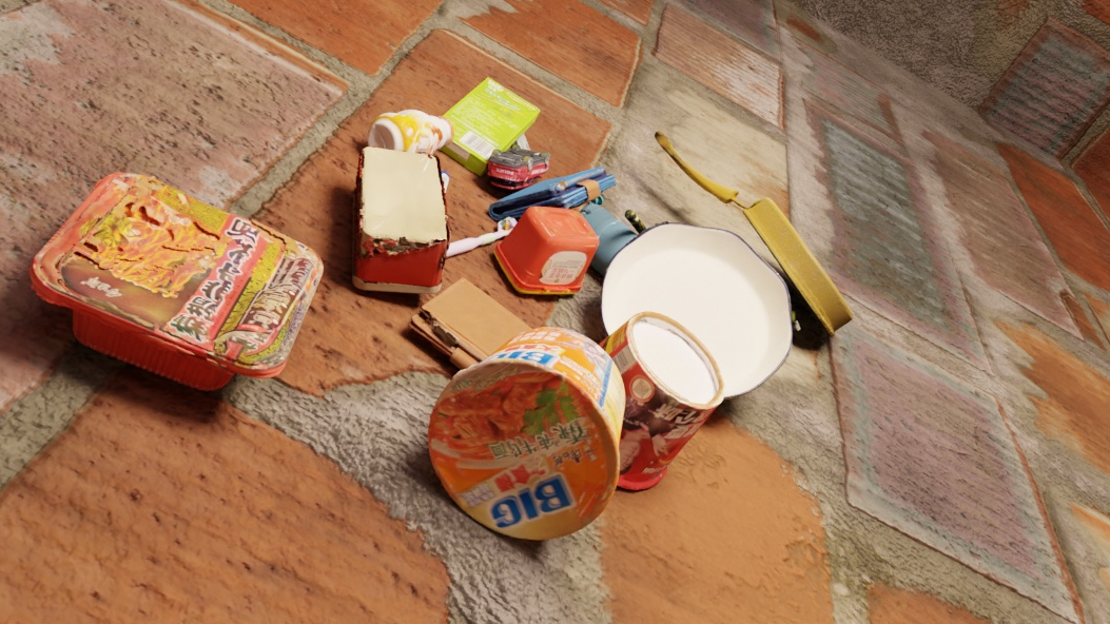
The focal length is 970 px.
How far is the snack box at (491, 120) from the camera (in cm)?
122.3
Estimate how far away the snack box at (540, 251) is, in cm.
103.6
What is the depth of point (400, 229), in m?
0.902
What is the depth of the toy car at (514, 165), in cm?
117.9
